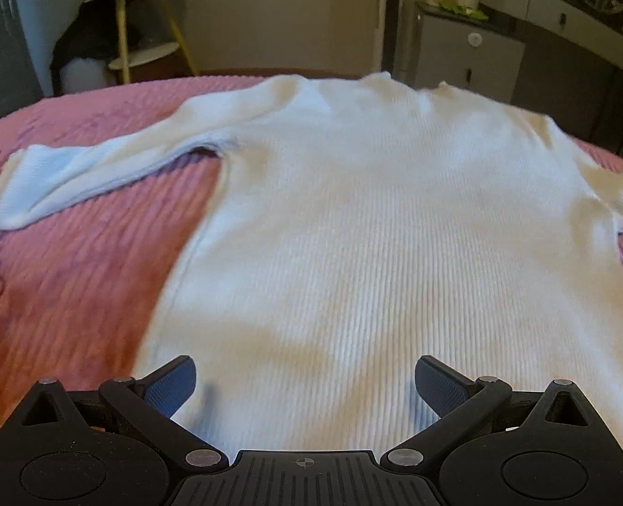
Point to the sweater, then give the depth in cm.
(395, 248), 24.5 cm
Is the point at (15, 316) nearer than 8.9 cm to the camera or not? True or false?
False
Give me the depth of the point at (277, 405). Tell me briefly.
Relative to the camera, the point at (277, 405) sits at a depth of 15.9 cm.
